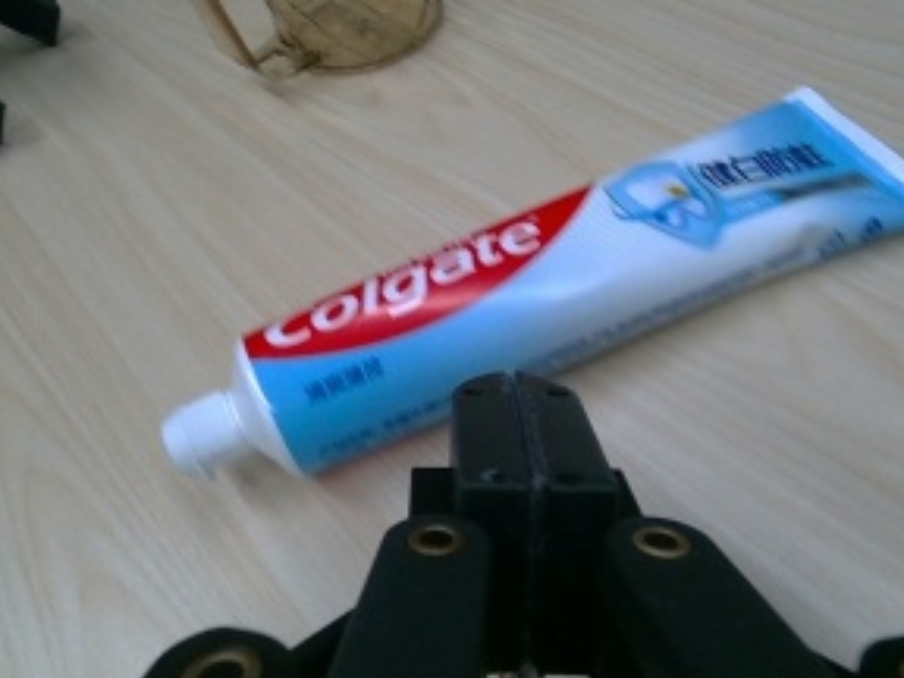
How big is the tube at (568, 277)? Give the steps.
Actual span ≈ 20.5 cm
Edge pixels: (166, 442), (886, 147)
Span in the image = sqrt((886 - 166)^2 + (442 - 147)^2) = 778 px
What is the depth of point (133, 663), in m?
0.157
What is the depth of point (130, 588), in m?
0.168
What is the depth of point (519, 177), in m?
0.228
